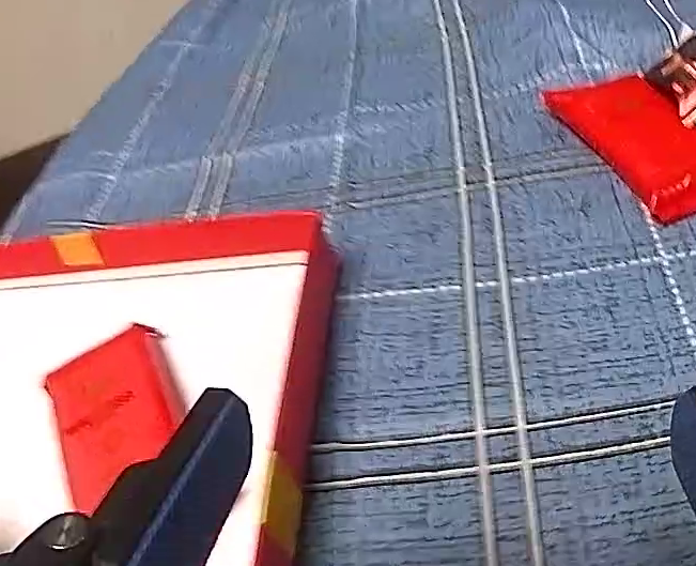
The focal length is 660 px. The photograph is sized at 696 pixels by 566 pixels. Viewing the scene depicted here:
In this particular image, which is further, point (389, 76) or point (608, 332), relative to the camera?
point (389, 76)

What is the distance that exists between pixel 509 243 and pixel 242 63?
0.295 m

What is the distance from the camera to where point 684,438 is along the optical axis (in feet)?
0.328

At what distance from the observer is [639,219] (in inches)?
11.08

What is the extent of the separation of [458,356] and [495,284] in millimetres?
41

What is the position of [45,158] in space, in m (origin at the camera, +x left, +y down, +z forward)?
(0.574, -0.214, 1.130)

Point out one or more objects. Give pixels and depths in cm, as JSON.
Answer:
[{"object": "blue plaid bedspread", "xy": [493, 159], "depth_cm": 33.8}]

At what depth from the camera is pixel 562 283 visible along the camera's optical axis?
0.879ft

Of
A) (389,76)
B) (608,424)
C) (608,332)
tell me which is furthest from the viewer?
(389,76)

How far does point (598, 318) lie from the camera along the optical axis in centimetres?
25.1

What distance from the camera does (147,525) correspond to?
81 mm

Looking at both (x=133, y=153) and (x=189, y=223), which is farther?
(x=133, y=153)

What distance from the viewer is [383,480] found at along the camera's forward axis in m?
0.227

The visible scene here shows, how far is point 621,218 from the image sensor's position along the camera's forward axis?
0.284m

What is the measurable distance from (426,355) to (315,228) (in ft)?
0.225

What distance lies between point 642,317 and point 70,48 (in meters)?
1.821

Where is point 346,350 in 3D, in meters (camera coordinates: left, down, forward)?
(0.001, 0.028, 0.271)

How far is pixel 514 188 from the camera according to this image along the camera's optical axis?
318 mm
